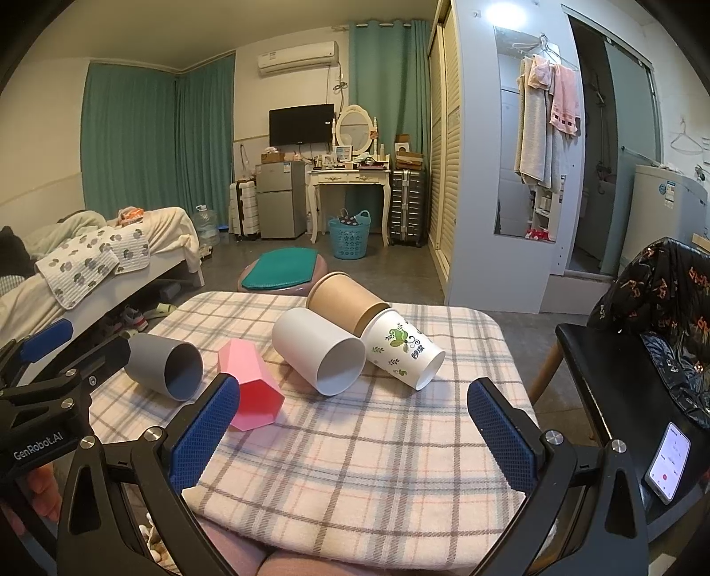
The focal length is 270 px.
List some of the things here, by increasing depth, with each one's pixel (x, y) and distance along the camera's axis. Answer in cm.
1. pink plastic cup: [261, 398]; 23.8 cm
2. white cup: [392, 344]; 28.8 cm
3. gray cup: [171, 368]; 29.0 cm
4. white cup: [331, 359]; 30.2 cm
5. brown paper cup: [336, 297]; 34.8 cm
6. green cushioned stool: [293, 270]; 73.1 cm
7. blue plastic basket: [349, 242]; 209.7 cm
8. gray mini refrigerator: [408, 208]; 232.6 cm
9. black television: [297, 125]; 244.8 cm
10. gray mini refrigerator: [281, 193]; 251.3 cm

